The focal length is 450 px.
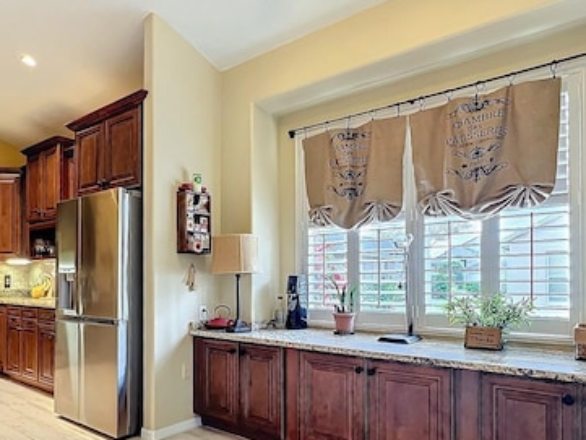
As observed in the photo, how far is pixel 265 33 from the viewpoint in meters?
3.91

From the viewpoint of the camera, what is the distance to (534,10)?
295 cm

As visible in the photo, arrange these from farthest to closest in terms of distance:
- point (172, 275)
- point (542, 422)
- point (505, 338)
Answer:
point (172, 275) > point (505, 338) > point (542, 422)

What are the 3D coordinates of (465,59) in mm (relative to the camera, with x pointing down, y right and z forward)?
(-1085, 1171, 3482)

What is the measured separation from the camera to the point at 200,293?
3901 mm

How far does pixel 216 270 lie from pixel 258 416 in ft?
3.99

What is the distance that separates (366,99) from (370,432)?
8.53 ft

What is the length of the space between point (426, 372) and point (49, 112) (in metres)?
5.19

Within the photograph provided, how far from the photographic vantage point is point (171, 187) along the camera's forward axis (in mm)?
3733

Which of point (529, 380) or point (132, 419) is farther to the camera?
point (132, 419)

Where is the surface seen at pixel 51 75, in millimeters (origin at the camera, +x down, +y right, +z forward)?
(-1495, -2572, 4714)

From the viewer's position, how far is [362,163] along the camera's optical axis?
3.84m

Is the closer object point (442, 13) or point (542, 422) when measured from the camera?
point (542, 422)

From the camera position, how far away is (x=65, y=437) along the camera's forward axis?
3.26m

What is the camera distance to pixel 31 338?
481cm

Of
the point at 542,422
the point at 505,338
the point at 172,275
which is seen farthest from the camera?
the point at 172,275

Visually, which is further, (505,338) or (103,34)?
(103,34)

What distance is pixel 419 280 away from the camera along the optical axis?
3.50 metres

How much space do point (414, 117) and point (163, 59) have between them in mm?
2061

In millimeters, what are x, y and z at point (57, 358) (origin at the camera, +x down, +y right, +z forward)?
(1285, -2200, 3809)

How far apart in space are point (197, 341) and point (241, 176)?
153 centimetres

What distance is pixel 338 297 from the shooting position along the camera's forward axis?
12.5ft

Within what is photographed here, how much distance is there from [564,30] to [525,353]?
6.62ft
